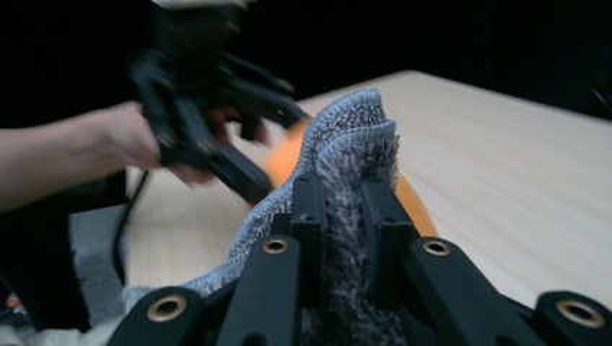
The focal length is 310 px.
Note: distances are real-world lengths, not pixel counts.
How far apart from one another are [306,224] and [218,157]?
11.4 centimetres

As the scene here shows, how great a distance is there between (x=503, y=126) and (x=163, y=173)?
488 millimetres

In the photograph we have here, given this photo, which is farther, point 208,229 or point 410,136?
point 410,136

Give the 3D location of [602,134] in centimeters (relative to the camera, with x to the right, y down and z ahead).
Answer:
(37.5, -4.8, 39.4)

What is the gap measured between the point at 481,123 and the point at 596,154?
0.14 m

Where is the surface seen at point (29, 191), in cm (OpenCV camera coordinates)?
(-27.4, 1.8, 30.9)

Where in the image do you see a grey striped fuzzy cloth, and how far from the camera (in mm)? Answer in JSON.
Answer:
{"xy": [347, 157], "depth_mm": 97}

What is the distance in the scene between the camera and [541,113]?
0.46 meters

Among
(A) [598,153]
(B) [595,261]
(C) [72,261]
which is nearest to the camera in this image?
(B) [595,261]

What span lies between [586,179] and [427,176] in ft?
0.52

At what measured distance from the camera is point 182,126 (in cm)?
19.3

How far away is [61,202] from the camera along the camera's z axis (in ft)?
1.23

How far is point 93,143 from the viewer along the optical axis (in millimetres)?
295

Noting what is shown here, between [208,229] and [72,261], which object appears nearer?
[208,229]

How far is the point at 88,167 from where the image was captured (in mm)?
309

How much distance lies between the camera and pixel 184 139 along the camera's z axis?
0.19 metres

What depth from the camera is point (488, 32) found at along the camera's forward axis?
137.1 centimetres

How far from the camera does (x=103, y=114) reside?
293 mm
